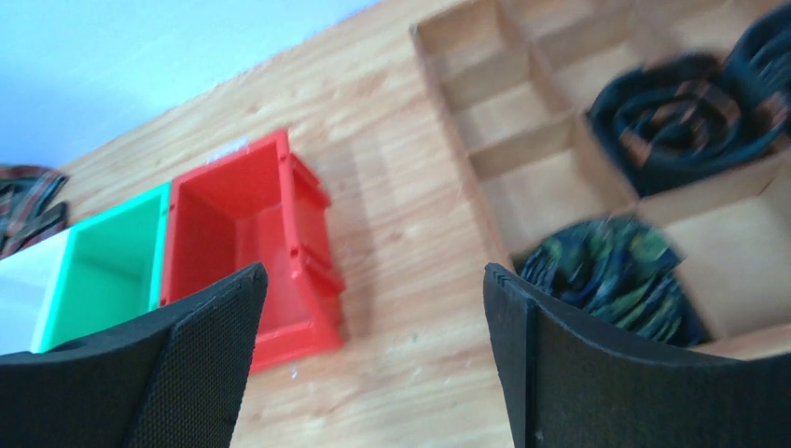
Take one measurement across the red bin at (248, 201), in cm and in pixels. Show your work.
Real span ≈ 12.9 cm
Edges: (164, 267), (327, 241)
Span in pixels = √((327 - 164)² + (267 - 241)²) = 165 px
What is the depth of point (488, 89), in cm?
36.2
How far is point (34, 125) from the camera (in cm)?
54.9
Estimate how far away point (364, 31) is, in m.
0.494
